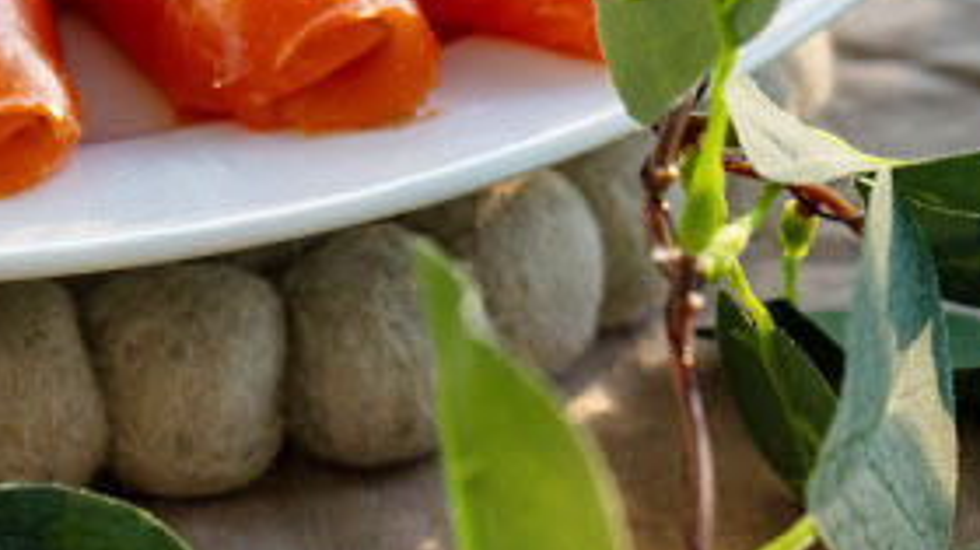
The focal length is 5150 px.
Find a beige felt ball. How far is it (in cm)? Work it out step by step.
Pixel: (358, 352)
Opposite edges: (351, 229), (365, 464)
Size in the image = sqrt((365 - 351)^2 + (464 - 229)^2) = 235 px
Physical size ≈ 2.6 cm
Depth = focal length * physical size / size in the image = 5150 * 2.6 / 235 = 57.0 cm
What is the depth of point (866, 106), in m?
0.661
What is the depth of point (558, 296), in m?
0.591
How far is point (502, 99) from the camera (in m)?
0.579
